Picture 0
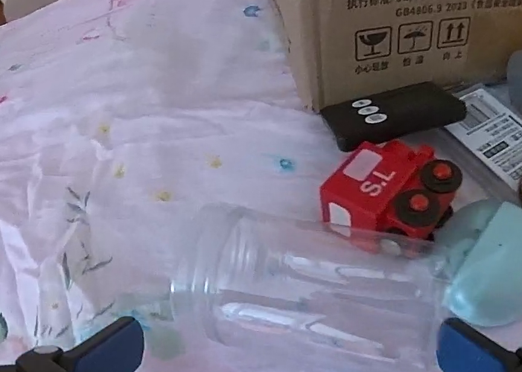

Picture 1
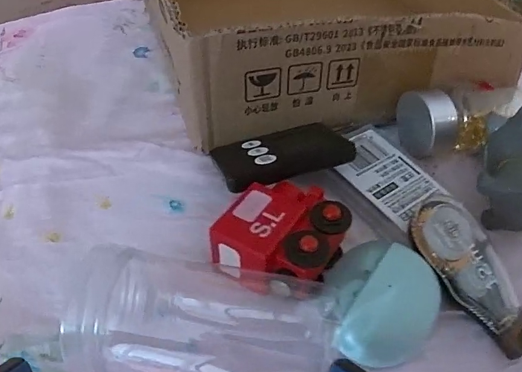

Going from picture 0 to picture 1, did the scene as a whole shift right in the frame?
No

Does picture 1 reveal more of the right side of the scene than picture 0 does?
Yes

